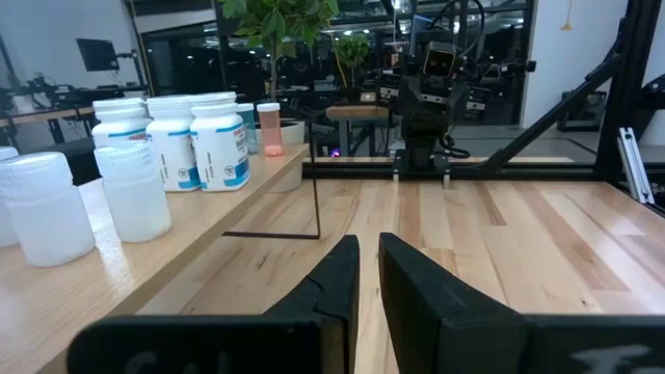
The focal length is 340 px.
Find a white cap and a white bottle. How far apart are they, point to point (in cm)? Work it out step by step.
White cap: pixel (126, 160), depth ≈ 20.3 cm
White bottle: pixel (135, 193), depth ≈ 21.0 cm
Difference in the image plane ≈ 2.0 cm
Depth difference = 21.0 - 20.3 = 0.7 cm
Distance = sqrt(difference in the image plane^2 + depth difference^2) = sqrt(2.0^2 + 0.7^2) = 2.1 cm
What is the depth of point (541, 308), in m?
0.347
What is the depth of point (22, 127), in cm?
317.7
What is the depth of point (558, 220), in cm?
52.8
